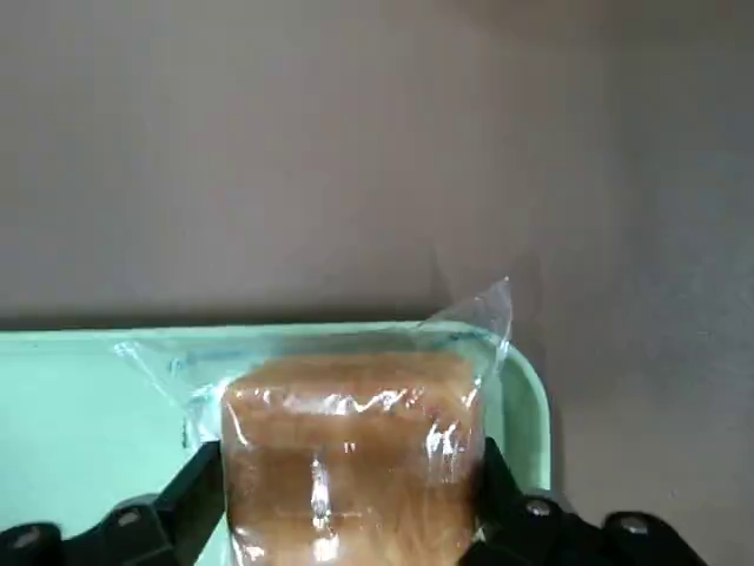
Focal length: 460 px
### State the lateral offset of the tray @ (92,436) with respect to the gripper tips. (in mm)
Left 104mm.

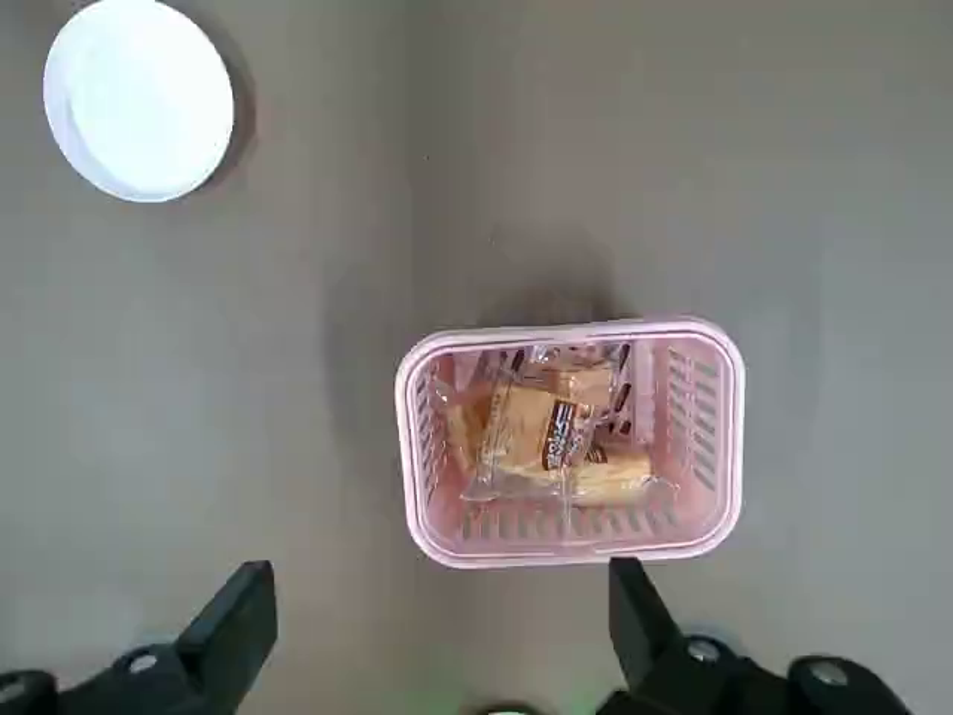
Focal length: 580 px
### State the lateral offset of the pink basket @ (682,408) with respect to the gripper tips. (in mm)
Right 199mm.

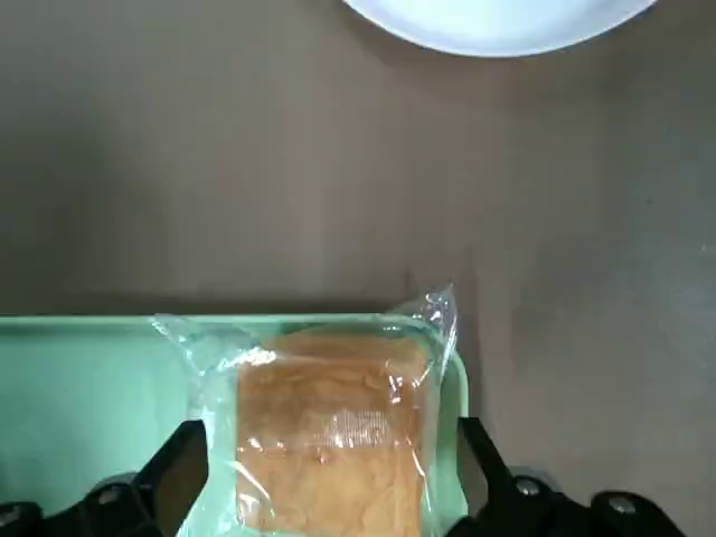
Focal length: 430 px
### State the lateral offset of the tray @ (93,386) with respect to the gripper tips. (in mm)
Left 123mm.

